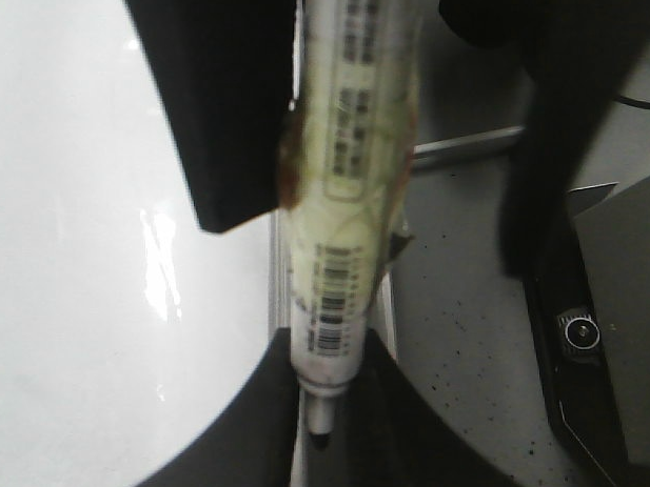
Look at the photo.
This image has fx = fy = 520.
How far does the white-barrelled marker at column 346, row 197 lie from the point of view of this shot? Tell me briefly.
The white-barrelled marker at column 346, row 197 sits about 2.7 inches away.
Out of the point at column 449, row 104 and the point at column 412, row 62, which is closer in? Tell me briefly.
The point at column 412, row 62 is in front.
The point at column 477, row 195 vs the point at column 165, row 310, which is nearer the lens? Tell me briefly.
The point at column 165, row 310 is closer.
